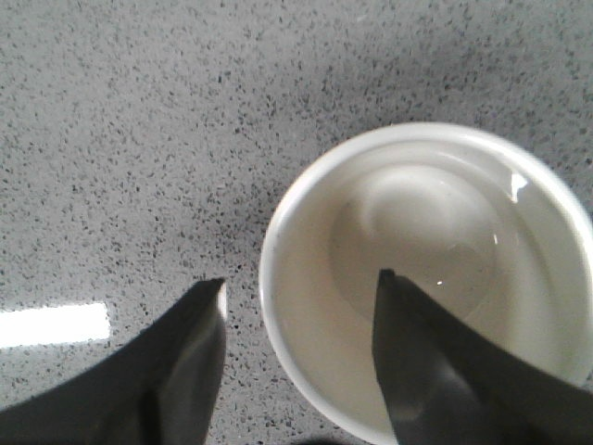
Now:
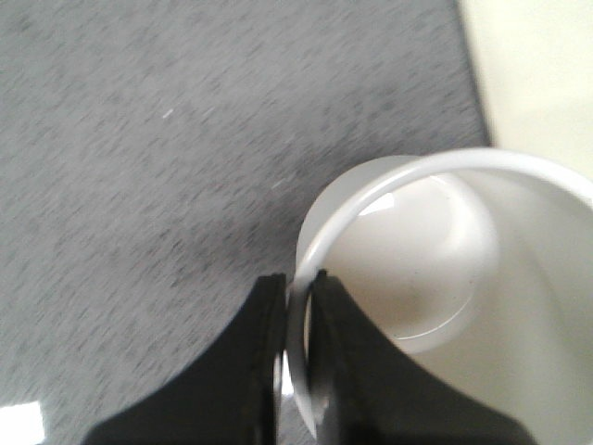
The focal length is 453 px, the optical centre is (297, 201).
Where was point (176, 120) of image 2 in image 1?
out of view
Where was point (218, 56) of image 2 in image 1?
out of view
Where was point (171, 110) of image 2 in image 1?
out of view
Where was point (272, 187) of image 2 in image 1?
[357, 19]
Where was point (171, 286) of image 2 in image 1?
[233, 133]
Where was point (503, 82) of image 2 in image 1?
out of view
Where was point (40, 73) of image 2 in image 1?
out of view
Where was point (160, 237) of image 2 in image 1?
[222, 76]
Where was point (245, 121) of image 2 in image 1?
out of view
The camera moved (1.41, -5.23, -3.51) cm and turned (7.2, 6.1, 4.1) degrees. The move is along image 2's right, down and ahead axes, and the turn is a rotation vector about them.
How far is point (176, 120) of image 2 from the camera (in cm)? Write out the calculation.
In image 1: out of view, so can't triangulate
Depth by eye ~ 27.7 cm
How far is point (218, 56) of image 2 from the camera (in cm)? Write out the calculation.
In image 1: out of view, so can't triangulate
Depth by eye ~ 27.9 cm
